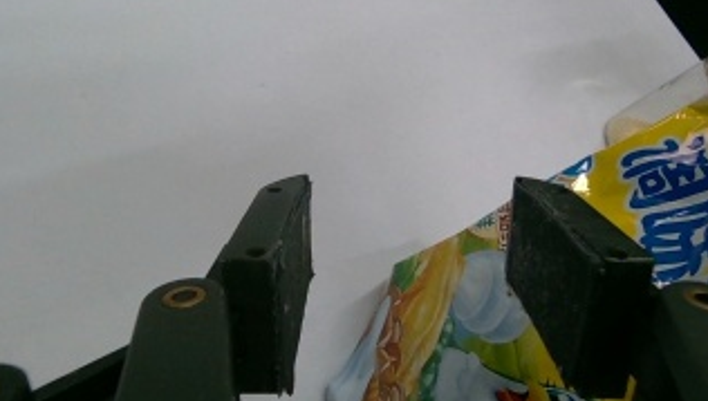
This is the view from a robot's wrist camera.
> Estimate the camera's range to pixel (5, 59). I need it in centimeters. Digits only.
17.4
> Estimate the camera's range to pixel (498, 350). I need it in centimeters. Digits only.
12.6
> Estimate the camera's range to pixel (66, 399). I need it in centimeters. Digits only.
6.3
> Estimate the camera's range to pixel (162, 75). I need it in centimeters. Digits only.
20.2
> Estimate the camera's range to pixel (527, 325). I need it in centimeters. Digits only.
12.3
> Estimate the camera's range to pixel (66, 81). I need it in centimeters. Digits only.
18.1
